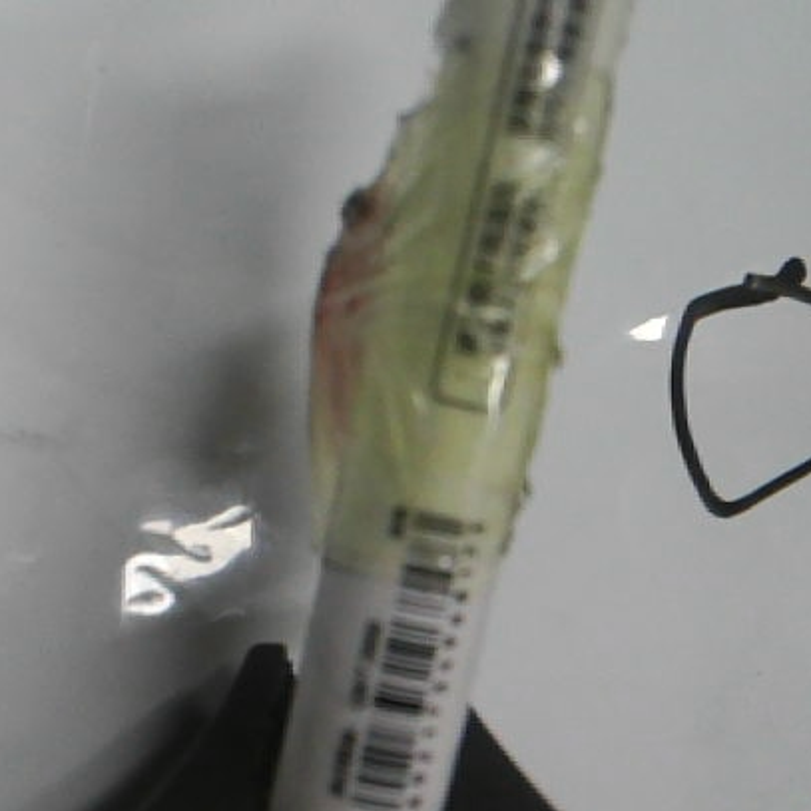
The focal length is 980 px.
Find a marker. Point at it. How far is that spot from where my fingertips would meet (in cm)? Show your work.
Where the fingertips would meet: at (340, 717), depth ≈ 11.6 cm
Marker: at (453, 441), depth ≈ 7.0 cm
Ahead = object depth − fingertip depth = 7.0 − 11.6 = -4.6 cm
Right of the fingertips ≈ 0.8 cm
Down from the fingertips ≈ -3.3 cm
Straight-line distance = √(ahead² + right² + down²) = √((-4.6)² + 0.8² + (-3.3)²) = 5.7 cm
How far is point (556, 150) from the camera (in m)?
0.07
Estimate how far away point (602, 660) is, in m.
0.15
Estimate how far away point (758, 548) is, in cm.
17.5
